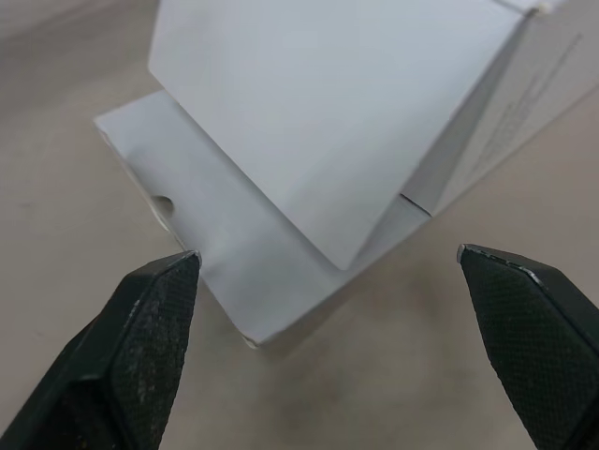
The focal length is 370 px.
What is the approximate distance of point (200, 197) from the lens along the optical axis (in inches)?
6.38

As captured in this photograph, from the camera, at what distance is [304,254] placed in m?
0.142

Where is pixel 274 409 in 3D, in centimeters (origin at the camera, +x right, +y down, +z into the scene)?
(-0.8, 5.8, 11.6)

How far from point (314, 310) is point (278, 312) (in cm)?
1.3

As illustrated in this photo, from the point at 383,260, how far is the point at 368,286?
0.49 inches

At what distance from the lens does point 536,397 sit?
0.068 metres

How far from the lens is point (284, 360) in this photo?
125 mm

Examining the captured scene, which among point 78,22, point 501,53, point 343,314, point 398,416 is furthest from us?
point 78,22

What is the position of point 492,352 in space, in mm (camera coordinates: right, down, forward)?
(45, 29, 84)

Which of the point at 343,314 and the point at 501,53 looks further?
the point at 343,314

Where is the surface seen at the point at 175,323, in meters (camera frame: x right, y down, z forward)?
(-0.027, 0.021, 0.080)

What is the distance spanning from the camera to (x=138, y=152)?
7.03 inches

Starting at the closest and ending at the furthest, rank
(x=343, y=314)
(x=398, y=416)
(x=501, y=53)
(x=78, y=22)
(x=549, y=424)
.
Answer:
(x=549, y=424)
(x=501, y=53)
(x=398, y=416)
(x=343, y=314)
(x=78, y=22)

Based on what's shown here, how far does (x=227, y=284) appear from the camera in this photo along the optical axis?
0.139 meters

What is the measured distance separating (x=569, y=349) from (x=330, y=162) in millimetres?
78

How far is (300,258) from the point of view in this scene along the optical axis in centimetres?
14.1

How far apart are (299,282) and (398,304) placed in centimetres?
3.6

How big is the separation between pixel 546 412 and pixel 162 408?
72 mm

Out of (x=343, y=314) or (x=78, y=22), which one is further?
(x=78, y=22)

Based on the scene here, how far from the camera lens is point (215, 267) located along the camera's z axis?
0.143 meters

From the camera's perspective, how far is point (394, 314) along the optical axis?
0.424 ft

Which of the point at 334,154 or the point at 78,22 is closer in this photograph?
the point at 334,154

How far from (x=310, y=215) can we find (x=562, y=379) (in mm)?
87
